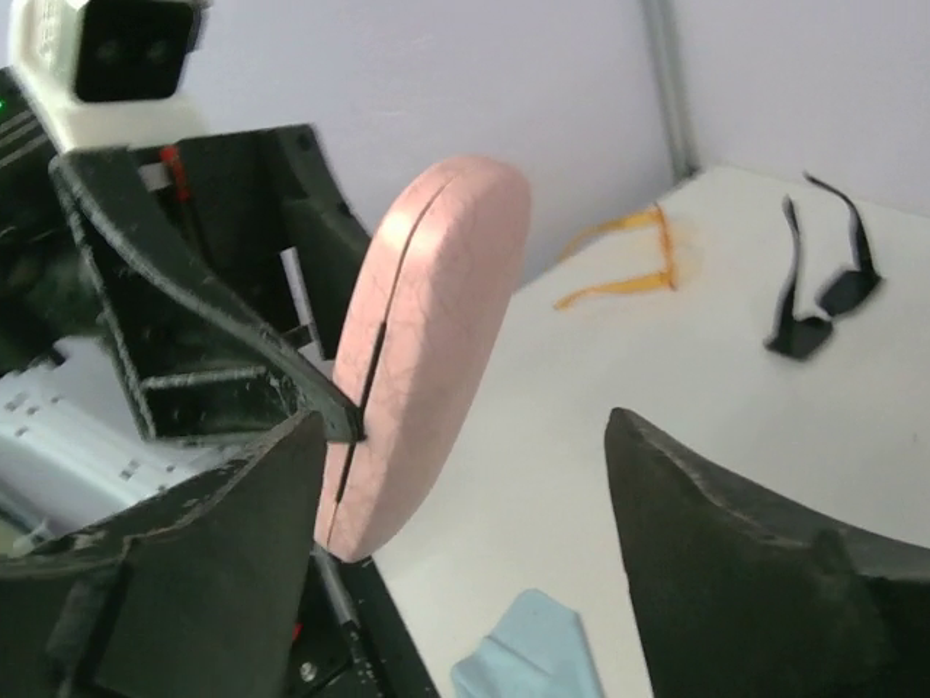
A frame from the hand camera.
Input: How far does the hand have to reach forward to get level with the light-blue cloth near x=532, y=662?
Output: approximately 31 mm
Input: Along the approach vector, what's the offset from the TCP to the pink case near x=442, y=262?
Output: approximately 36 mm
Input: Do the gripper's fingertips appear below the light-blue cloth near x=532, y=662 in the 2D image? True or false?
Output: false
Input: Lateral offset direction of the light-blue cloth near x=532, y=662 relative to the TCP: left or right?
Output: right
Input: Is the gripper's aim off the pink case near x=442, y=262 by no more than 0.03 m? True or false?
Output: true
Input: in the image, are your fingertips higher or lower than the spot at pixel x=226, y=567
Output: higher
